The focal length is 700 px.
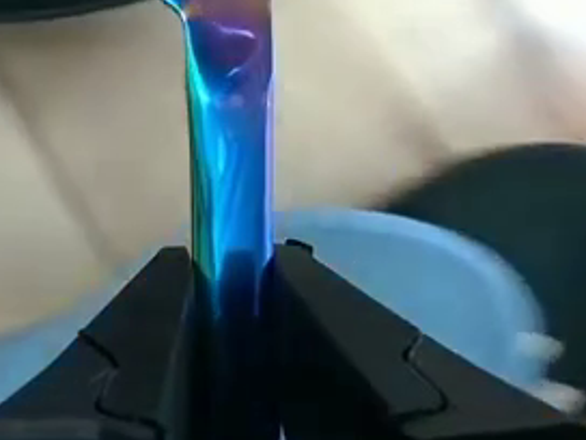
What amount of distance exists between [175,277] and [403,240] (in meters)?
0.08

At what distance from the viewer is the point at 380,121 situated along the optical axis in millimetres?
185

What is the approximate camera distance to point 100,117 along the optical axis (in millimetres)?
162

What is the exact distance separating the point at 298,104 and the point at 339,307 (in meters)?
0.10

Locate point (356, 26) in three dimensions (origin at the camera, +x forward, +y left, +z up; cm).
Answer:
(18.7, -1.6, 5.1)

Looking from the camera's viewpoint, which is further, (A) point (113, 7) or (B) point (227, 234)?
(A) point (113, 7)

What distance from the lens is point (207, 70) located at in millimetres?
91

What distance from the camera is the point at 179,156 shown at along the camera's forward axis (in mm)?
167

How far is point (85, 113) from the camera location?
0.16 meters

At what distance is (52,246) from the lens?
155mm

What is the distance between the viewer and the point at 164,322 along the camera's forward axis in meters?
0.08

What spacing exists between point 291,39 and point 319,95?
16 millimetres

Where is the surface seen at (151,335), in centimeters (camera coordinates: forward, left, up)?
(7.6, 1.5, -1.2)

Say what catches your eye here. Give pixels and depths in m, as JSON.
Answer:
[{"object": "thin blue stick", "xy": [218, 37], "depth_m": 0.091}]

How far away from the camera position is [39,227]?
0.506 ft

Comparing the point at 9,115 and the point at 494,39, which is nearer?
the point at 9,115

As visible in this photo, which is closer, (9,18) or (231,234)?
(231,234)
